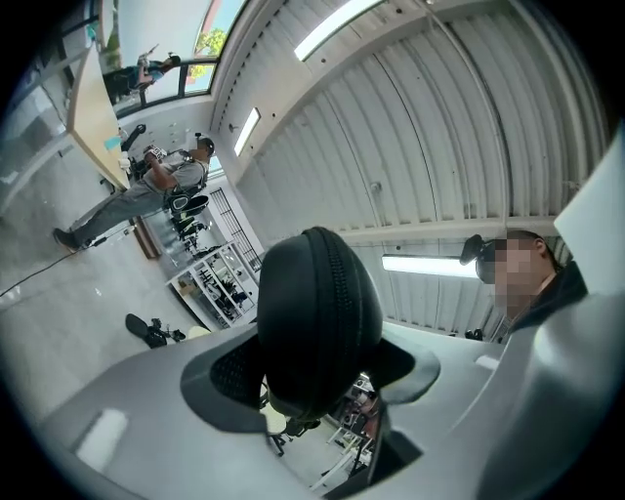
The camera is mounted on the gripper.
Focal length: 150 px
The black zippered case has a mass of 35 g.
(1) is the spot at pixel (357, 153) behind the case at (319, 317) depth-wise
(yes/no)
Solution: Yes
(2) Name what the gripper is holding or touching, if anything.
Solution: a black zippered case
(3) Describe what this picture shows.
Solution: A fisheye view of a workshop-like room with a corrugated ceiling and bright strip lights, where a black zippered case is in the foreground and people are standing around.
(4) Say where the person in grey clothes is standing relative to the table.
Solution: The person in grey is standing next to the wooden-edged table.
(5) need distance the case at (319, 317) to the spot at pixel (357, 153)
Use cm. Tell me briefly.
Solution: approx 191 cm
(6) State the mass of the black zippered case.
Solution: 35 g
